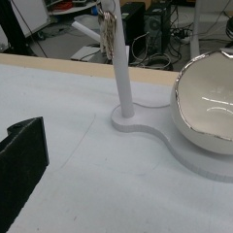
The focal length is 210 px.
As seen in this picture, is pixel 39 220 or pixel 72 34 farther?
pixel 72 34

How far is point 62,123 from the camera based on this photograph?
377 millimetres

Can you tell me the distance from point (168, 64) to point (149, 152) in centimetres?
139.4

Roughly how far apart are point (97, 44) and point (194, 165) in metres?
1.98

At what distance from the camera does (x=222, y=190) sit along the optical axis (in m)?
0.25

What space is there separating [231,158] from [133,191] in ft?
0.44

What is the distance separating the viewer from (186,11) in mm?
2238

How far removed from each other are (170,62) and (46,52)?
1.26 metres

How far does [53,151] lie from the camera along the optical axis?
0.34 m

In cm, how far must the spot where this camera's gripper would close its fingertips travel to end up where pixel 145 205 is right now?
17.6

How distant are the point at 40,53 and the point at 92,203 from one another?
212.9cm

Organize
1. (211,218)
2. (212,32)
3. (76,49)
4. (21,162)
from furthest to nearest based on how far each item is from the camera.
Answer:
(76,49)
(212,32)
(211,218)
(21,162)

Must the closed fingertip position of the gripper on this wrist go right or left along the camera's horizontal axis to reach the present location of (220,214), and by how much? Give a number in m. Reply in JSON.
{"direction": "right", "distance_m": 0.105}

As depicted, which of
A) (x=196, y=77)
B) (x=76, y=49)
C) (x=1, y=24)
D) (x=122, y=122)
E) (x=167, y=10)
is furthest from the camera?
(x=76, y=49)

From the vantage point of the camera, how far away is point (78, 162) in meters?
0.31

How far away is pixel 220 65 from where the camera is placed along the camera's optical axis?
0.899 ft

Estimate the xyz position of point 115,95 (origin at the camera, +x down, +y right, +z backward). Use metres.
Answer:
(-0.040, -0.003, -0.412)

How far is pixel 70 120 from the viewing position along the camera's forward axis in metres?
0.38

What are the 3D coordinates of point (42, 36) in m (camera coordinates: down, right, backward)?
(-0.919, -0.851, -2.445)

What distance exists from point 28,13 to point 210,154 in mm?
2534

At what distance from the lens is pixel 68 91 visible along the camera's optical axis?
0.45 metres

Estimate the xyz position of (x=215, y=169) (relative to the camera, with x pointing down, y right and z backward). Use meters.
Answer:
(0.066, 0.123, -0.259)

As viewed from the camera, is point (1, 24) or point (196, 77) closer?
point (196, 77)

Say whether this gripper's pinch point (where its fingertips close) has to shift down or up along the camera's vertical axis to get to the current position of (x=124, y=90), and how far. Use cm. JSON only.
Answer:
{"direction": "up", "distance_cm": 4.4}

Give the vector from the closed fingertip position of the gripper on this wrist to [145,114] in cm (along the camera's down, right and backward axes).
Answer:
(-1.0, 3.4, -23.2)

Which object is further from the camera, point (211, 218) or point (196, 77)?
point (196, 77)

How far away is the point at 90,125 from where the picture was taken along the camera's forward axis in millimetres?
363
